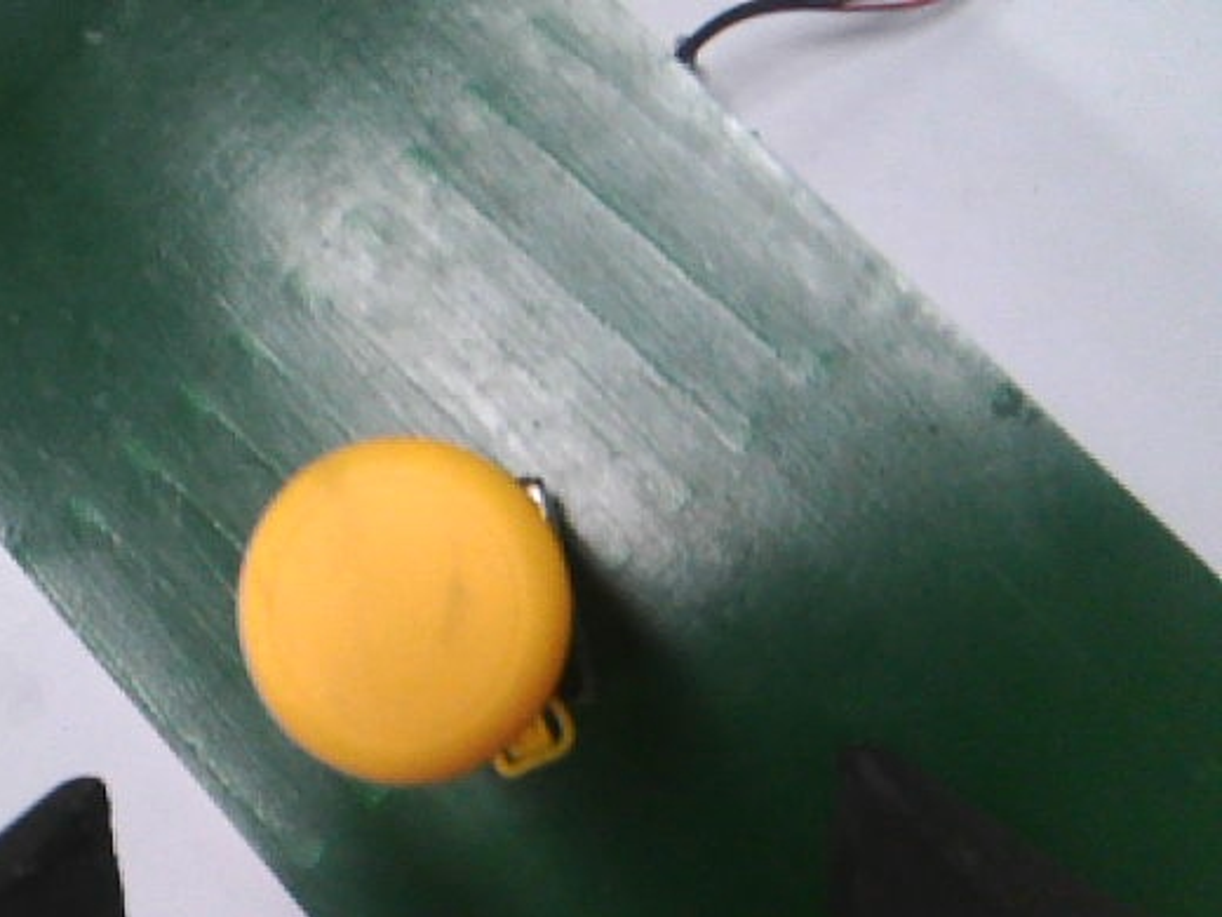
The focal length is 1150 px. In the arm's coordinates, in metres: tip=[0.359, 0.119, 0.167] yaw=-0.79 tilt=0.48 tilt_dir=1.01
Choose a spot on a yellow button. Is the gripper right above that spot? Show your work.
Yellow button: at (405, 577)
Where the gripper would land: (546, 773)
Offset right in the image ≈ -0.009 m
Offset up in the image ≈ 0.029 m
Image right, in the arm's axes = (cos(yaw), sin(yaw)) = (cos(-0.79), sin(-0.79)) = (0.704, -0.710)
Image up, in the arm's axes = (-sin(yaw), cos(yaw)) = (0.710, 0.704)
Move = offset right · image right + offset up · image up = -0.009 · (0.704, -0.710) + 0.029 · (0.710, 0.704) = (0.014, 0.027) m
Goal = tip + move = (0.359, 0.119) + (0.014, 0.027) = (0.373, 0.146) m
Distance to move = √(0.014² + 0.027²) = 0.030 m
Lined up (within 0.02 m)? 0.030 ≥ 0.02, so no
